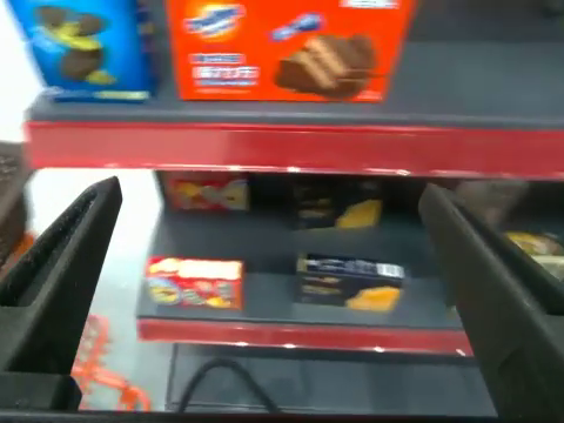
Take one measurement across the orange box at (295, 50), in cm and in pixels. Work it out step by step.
Actual span ≈ 17.4 cm
Edges: (173, 50), (400, 50)
Span in pixels = 400 − 173 = 227 px
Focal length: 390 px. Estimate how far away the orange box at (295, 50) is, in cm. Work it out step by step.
Depth = focal length × actual span / span in pixels = 390 × 17.4 / 227 = 29.9 cm
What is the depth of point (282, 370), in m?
1.139
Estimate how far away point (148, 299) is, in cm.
76.1
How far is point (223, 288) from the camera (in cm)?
67.1
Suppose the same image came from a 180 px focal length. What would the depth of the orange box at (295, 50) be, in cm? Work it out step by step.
Depth = focal length × actual span / span in pixels = 180 × 17.4 / 227 = 13.8 cm
